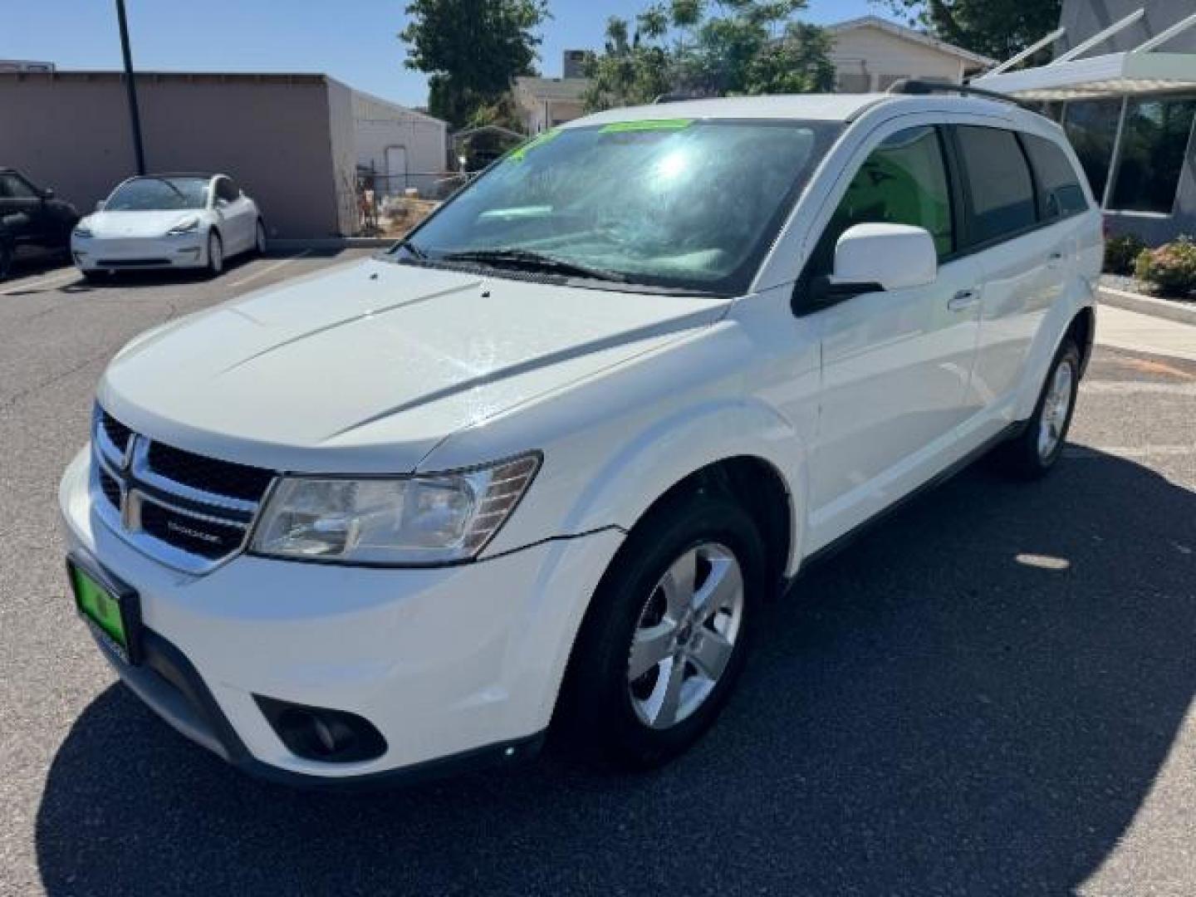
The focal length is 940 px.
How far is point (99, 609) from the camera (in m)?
2.19
